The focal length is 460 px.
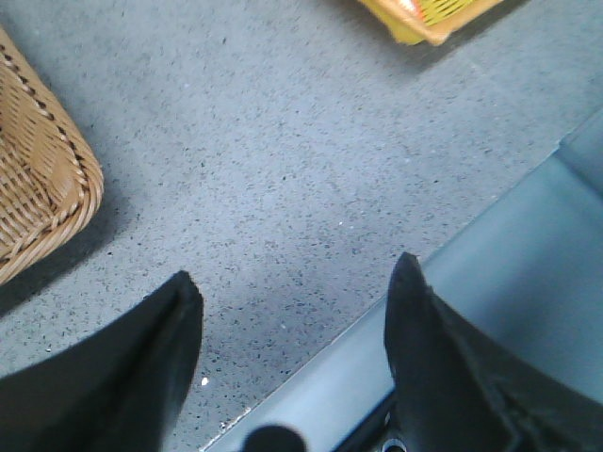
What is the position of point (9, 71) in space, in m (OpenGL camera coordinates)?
(-0.180, 0.082, -0.286)

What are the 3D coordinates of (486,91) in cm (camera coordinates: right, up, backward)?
(15.3, 9.4, -38.7)

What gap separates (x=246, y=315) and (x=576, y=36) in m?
0.38

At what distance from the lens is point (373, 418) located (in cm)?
28.2

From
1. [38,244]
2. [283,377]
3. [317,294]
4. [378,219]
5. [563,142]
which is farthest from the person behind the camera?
[563,142]

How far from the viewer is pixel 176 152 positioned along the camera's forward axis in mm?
350

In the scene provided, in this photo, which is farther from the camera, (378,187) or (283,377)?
(378,187)

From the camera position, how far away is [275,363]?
0.29 metres

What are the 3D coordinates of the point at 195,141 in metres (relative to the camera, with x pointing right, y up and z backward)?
(-0.082, 0.049, -0.354)

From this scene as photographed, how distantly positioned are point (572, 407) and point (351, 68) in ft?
1.16

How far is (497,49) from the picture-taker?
40.6 centimetres

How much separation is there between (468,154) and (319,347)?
0.617ft

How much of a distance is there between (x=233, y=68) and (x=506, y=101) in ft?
0.75

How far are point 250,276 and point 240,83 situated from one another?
162mm

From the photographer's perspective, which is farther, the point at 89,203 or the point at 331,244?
the point at 331,244

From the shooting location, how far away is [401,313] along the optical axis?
112 millimetres

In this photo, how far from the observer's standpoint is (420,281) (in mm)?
105

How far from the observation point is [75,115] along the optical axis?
357 mm

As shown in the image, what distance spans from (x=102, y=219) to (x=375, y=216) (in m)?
0.19

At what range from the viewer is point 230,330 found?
29.9 centimetres

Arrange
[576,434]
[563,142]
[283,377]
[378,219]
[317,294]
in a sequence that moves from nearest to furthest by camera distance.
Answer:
1. [576,434]
2. [283,377]
3. [317,294]
4. [378,219]
5. [563,142]

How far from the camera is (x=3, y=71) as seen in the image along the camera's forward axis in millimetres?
290

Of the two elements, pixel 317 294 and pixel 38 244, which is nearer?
pixel 38 244
